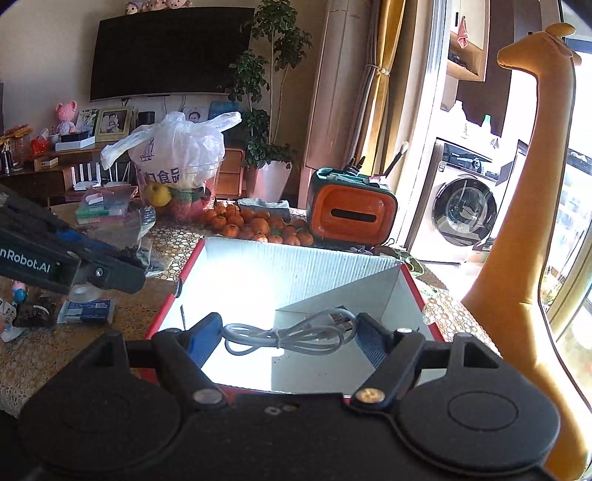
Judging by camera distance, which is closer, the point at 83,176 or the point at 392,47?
the point at 392,47

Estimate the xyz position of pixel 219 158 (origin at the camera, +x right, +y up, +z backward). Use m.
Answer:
(-0.161, 0.216, -0.594)

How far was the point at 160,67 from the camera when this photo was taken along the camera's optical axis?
1.44m

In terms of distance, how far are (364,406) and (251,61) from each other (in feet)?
5.97

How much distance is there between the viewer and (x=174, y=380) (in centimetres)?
6.1

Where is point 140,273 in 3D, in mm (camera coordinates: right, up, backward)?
(-86, -12, -141)

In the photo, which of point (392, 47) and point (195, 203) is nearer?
point (195, 203)

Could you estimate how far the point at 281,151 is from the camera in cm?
168.3

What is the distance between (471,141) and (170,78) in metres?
2.06

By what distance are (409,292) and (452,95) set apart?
2.24m

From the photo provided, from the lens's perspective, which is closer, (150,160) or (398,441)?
(398,441)

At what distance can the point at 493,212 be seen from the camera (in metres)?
1.53

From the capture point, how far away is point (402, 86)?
1.23 m

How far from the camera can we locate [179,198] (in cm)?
57.8

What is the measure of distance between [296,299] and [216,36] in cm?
186.3

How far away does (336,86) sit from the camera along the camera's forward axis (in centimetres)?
138.6

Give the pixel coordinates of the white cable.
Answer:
[285,336]

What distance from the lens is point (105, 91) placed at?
1.44 meters
